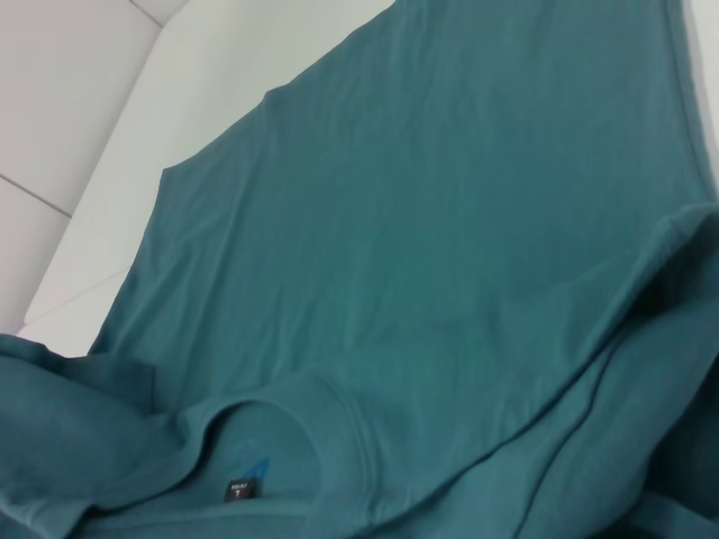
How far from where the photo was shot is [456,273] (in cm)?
32.8

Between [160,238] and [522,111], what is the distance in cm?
40.7

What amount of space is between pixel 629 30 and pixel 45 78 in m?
0.914

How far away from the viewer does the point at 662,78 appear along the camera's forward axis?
30.0 cm

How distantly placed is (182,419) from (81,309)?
348mm

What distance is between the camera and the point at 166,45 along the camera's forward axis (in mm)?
1082

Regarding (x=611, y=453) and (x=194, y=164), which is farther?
(x=194, y=164)

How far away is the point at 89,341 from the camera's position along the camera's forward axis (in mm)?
660

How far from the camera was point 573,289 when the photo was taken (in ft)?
0.888

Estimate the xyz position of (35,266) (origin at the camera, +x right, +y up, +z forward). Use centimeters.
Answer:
(-45.7, 0.9, 95.0)

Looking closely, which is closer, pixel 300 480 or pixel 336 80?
pixel 300 480

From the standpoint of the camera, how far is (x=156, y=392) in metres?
0.488

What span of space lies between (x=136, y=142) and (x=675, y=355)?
32.86 inches

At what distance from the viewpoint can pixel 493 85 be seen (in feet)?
1.269

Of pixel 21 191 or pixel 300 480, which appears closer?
pixel 300 480

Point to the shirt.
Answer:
(427,225)

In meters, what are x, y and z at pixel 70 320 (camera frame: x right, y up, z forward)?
(-0.318, -0.051, 0.738)

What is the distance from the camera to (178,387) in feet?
1.543
